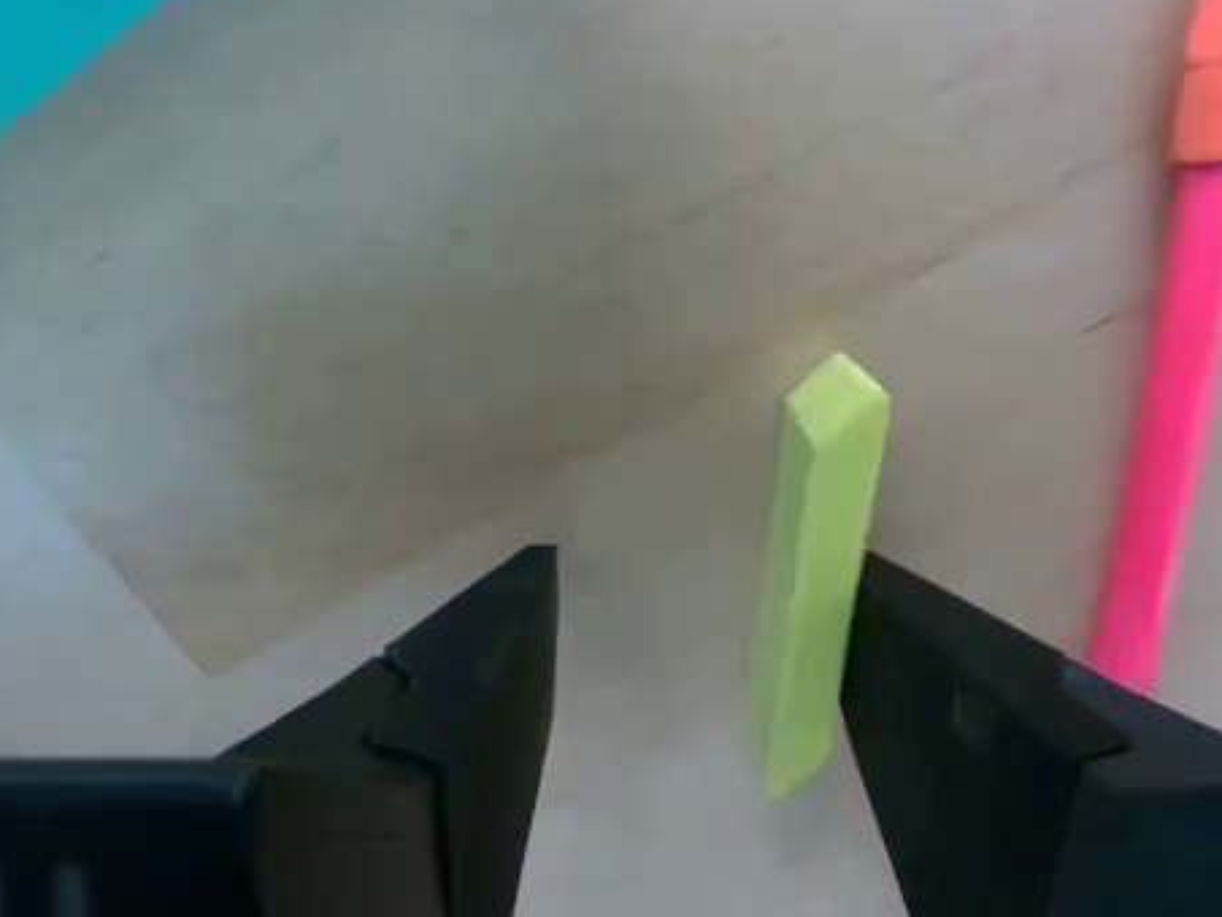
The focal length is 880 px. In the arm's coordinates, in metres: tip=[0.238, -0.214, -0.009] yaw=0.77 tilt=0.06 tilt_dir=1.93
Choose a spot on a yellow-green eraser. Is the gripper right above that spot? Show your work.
Yellow-green eraser: pixel (823, 566)
Where the gripper would land: (704, 571)
Gap right in the picture ≈ 0.013 m
Gap up in the picture ≈ 0.007 m
Picture right, in the arm's axes = (cos(yaw), sin(yaw)) = (cos(0.77), sin(0.77)) = (0.718, 0.696)
Picture up, in the arm's axes = (-sin(yaw), cos(yaw)) = (-0.696, 0.718)
Move = gap right × picture right + gap up × picture up = 0.013 × (0.718, 0.696) + 0.007 × (-0.696, 0.718) = (0.004, 0.014) m
Goal = tip + move = (0.238, -0.214) + (0.004, 0.014) = (0.242, -0.200) m
Distance to move = √(0.004² + 0.014²) = 0.015 m
Lined up (within 0.02 m)? 0.015 < 0.02, so yes
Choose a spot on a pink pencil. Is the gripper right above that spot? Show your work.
Pink pencil: pixel (1185, 350)
Where the gripper would land: (704, 571)
Gap right in the picture ≈ 0.057 m
Gap up in the picture ≈ 0.030 m
Picture right, in the arm's axes = (cos(yaw), sin(yaw)) = (cos(0.77), sin(0.77)) = (0.718, 0.696)
Picture up, in the arm's axes = (-sin(yaw), cos(yaw)) = (-0.696, 0.718)
Move = gap right × picture right + gap up × picture up = 0.057 × (0.718, 0.696) + 0.030 × (-0.696, 0.718) = (0.020, 0.061) m
Goal = tip + move = (0.238, -0.214) + (0.020, 0.061) = (0.258, -0.153) m
Distance to move = √(0.020² + 0.061²) = 0.064 m
Lined up (within 0.02 m)? 0.064 ≥ 0.02, so no
